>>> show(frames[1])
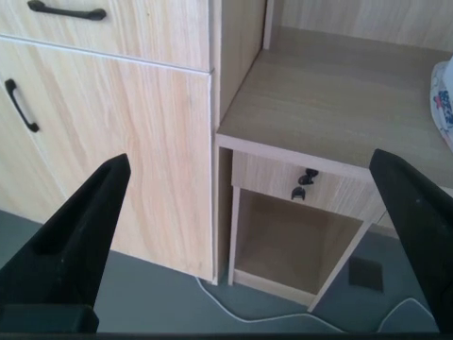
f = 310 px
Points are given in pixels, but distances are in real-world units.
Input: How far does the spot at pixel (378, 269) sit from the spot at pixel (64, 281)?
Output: 49.7 in
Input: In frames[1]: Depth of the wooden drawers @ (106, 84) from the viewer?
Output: 20.8 in
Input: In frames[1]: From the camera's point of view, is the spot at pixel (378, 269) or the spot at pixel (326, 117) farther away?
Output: the spot at pixel (378, 269)
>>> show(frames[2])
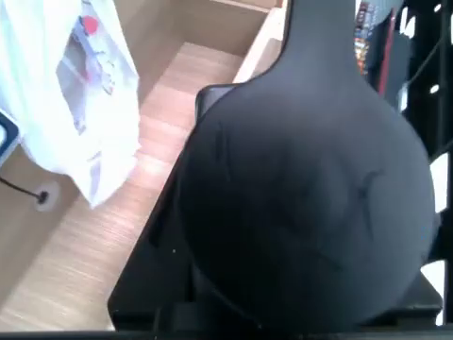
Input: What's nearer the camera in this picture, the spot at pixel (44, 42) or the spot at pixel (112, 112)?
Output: the spot at pixel (44, 42)
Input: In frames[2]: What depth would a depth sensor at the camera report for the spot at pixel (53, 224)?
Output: 23.3 in
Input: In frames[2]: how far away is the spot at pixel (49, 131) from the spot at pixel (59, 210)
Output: 10.5 in
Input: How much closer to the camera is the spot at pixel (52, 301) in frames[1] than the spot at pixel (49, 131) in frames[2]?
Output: 12.2 in
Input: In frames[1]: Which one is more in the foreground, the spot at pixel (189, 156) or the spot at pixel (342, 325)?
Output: the spot at pixel (189, 156)
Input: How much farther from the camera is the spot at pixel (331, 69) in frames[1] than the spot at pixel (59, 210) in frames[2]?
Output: 3.7 in
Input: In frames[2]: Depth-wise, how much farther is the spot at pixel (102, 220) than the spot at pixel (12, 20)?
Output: 12.0 in
